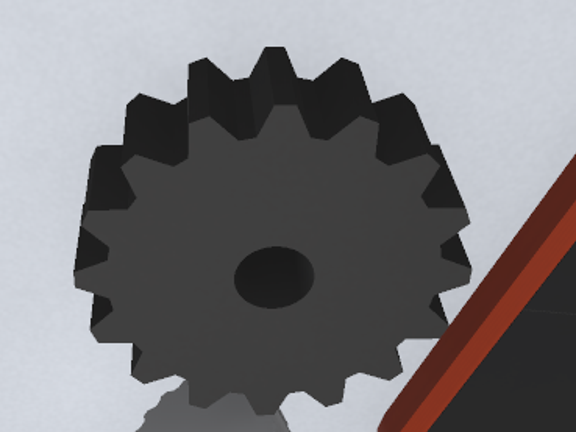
Operator: Measure how far the point at (529, 141) and the gear located at (263, 200) are from each other.
Robot: ~3 cm.
Operator: I want to know how far the gear located at (263, 200) is from the camera.
Robot: ~9 cm.
Operator: Which sits in front relative to the camera, the point at (509, 415) or the point at (194, 186)?
Robot: The point at (194, 186).
Operator: what's the real distance the point at (0, 404) to the point at (509, 415)
Robot: ~6 cm.
Operator: From where this photo was taken, how far away is the point at (529, 141)?
Robot: ~11 cm.
